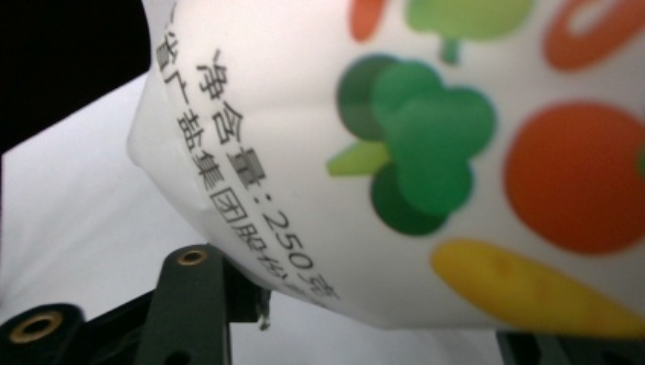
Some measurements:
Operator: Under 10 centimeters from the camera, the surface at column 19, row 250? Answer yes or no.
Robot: No
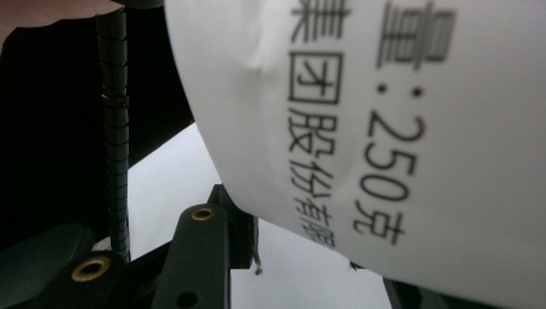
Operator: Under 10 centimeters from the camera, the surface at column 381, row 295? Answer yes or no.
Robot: No
